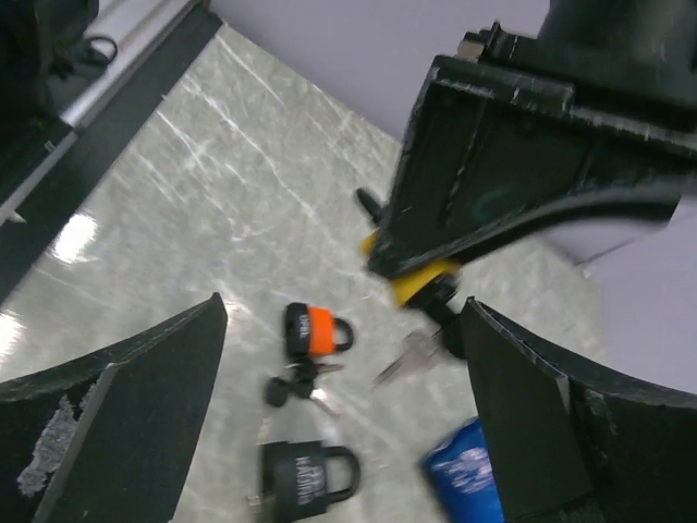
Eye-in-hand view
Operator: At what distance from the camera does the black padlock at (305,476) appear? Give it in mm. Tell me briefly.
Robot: Around 321 millimetres.
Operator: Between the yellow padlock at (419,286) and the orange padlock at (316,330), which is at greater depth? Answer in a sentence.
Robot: The orange padlock is farther.
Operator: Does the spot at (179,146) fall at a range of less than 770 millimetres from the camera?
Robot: yes
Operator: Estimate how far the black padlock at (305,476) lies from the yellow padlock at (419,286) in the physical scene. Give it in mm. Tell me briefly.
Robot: Roughly 222 millimetres.
